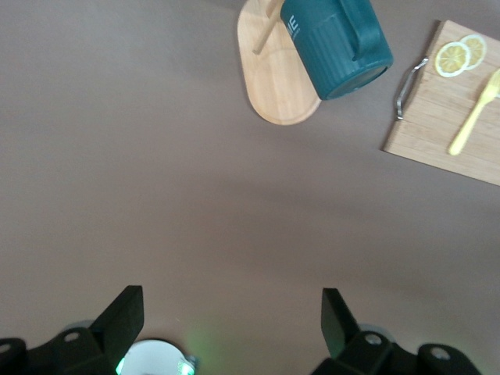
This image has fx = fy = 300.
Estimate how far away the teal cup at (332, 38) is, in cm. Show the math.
True size ≈ 7.4 cm
Endpoints: (299, 55), (376, 18)
Size in pixels = √((376 − 299)² + (55 − 18)²) = 85 px
Depth = focal length × true size / size in pixels = 300 × 7.4 / 85 = 26.1 cm
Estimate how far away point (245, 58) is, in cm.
50.9
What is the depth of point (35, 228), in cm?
58.3
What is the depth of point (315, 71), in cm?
29.5
